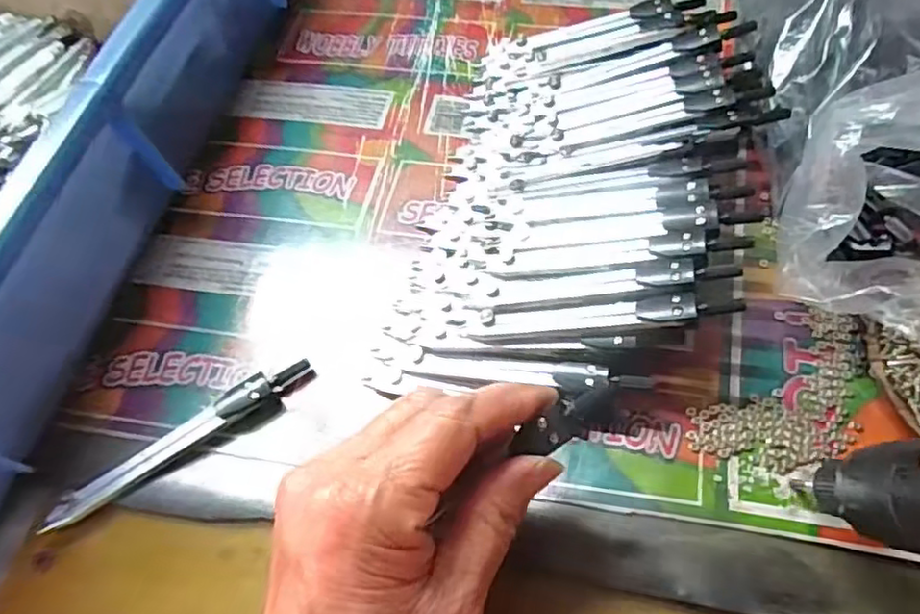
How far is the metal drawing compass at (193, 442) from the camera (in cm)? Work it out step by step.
Edges: (41, 524), (312, 366)
Physical size ≈ 13.4 cm
Size in pixels = √((312 − 41)² + (524 − 366)²) = 314 px
Focal length ≈ 640 px
Depth = focal length × physical size / size in pixels = 640 × 13.4 / 314 = 27.3 cm
